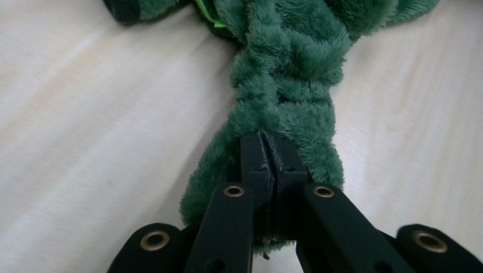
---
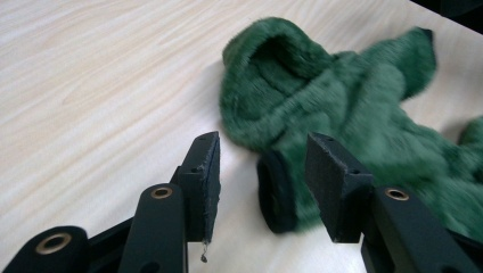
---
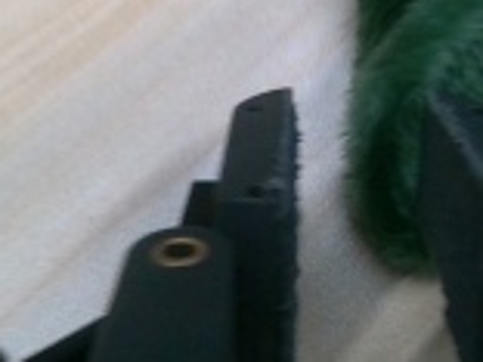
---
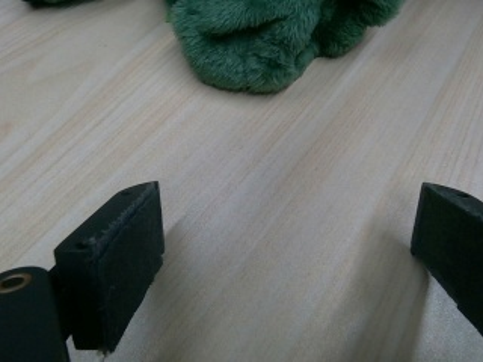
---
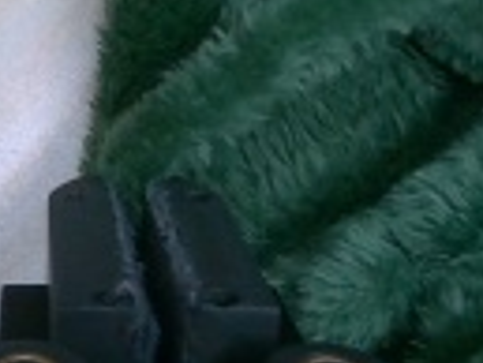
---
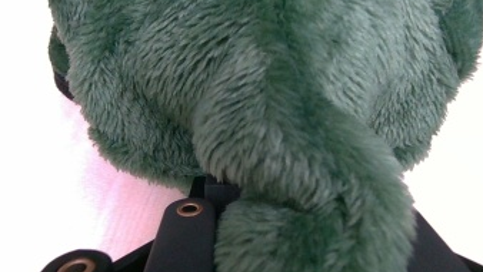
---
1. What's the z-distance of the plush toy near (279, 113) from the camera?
7 centimeters
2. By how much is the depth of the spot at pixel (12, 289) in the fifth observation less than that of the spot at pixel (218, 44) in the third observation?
5 centimeters
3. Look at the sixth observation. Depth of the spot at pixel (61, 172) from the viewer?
16 centimeters
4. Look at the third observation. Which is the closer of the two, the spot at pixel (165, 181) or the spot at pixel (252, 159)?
The spot at pixel (252, 159)
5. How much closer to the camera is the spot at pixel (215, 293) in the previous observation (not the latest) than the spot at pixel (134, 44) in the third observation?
6 centimeters
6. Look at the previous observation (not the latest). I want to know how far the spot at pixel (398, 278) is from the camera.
9 centimeters
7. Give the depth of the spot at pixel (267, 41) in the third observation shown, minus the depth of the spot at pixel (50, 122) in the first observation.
3 centimeters
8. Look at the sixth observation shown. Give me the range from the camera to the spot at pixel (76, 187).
16 centimeters
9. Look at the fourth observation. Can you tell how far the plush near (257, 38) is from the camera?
12 centimeters
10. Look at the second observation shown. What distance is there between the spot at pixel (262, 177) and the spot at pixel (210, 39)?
16 centimeters
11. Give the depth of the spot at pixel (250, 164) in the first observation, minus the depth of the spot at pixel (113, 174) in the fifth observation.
-2 centimeters
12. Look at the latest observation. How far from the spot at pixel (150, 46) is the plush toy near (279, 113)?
4 centimeters
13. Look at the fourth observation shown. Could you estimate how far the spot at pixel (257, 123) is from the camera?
13 centimeters
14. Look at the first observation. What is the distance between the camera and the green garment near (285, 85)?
10 centimeters
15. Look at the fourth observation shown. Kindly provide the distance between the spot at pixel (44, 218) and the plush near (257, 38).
10 centimeters
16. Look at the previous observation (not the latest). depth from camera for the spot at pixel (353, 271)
9 centimeters
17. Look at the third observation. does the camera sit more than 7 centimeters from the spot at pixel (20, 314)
Yes
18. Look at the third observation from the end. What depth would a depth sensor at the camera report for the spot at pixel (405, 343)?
9 centimeters
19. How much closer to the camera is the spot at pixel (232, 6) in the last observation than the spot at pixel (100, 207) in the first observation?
2 centimeters
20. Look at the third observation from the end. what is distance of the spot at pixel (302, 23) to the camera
12 centimeters
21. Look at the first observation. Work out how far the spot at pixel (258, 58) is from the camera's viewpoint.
10 centimeters
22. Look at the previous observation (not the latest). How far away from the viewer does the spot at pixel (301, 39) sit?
9 centimeters
